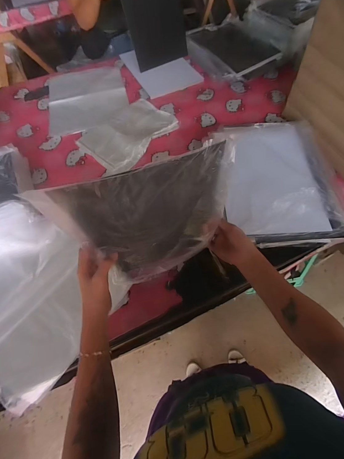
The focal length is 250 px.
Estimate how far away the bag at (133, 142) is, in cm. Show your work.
Edges: (105, 175), (172, 114)
Real size ≈ 33.0 cm
Apparent size = sqrt((172 - 105)^2 + (175 - 114)^2) = 91 px
Depth = focal length * real size / apparent size = 250 * 33.0 / 91 = 90.7 cm
